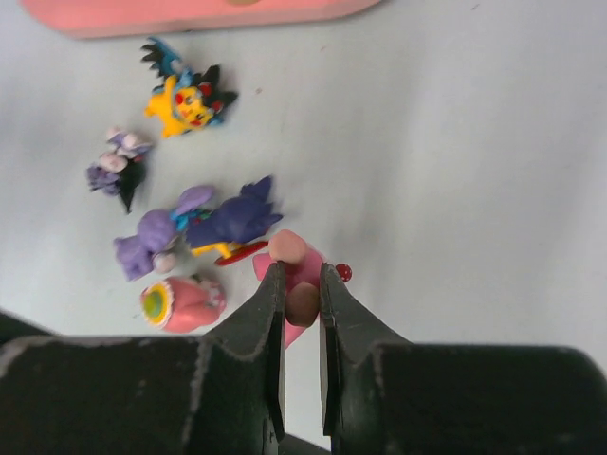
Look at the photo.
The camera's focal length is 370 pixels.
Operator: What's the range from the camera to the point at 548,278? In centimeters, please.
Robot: roughly 22.2 centimeters
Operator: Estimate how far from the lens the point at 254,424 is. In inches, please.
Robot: roughly 2.5 inches
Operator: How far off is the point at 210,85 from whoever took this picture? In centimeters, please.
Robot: roughly 26.3 centimeters
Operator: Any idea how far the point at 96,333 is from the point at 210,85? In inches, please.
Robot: roughly 9.6 inches
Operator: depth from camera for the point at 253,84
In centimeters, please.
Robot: roughly 28.7 centimeters
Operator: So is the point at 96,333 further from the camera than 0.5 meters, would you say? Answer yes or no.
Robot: no
